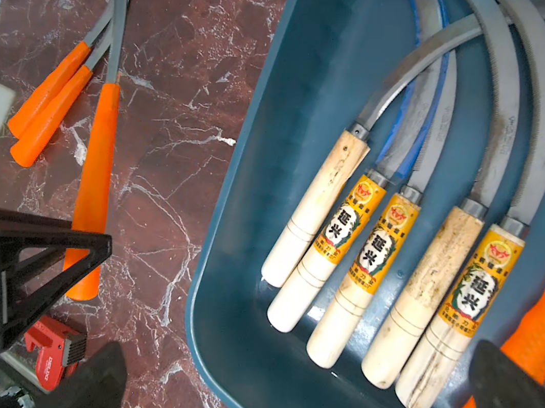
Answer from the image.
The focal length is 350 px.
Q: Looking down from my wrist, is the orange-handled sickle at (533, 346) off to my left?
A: No
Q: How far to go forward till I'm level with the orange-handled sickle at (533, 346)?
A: Still 8.2cm.
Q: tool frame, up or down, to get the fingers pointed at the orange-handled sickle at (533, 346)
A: It's down in the gripper's frame.
